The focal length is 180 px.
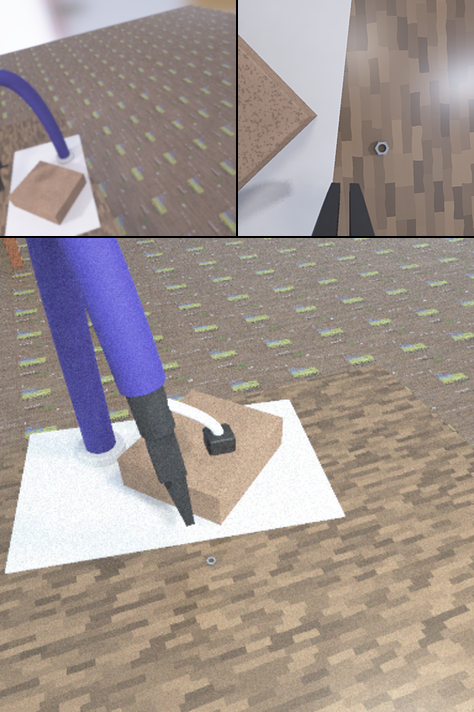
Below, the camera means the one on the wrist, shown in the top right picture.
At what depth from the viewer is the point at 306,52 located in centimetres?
17.3

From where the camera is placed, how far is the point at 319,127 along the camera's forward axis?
17.7 cm

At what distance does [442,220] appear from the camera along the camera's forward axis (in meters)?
0.20

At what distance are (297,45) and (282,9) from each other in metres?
0.04

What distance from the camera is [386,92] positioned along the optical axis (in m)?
0.19

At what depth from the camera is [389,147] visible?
0.19 m

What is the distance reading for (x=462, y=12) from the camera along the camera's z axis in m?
0.20

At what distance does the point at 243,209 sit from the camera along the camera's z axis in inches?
6.67

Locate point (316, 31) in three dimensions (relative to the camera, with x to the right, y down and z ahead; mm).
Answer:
(-40, -85, 174)

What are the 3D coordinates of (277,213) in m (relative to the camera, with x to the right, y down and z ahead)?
(-0.079, 0.095, 0.174)

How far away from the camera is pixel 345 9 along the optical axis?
0.580 feet

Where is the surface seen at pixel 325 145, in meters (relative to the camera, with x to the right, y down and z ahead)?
(-0.032, 0.028, 0.178)

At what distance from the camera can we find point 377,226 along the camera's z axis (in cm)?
19.0
